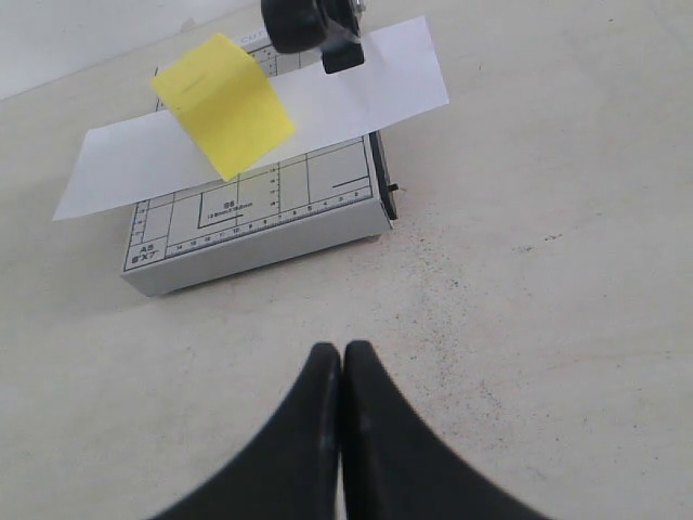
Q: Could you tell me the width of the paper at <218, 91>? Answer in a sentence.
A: A grasp on the paper at <218, 91> requires a jaw opening of about 61 mm.
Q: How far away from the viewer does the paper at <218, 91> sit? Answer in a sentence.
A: The camera is separated from the paper at <218, 91> by 331 mm.
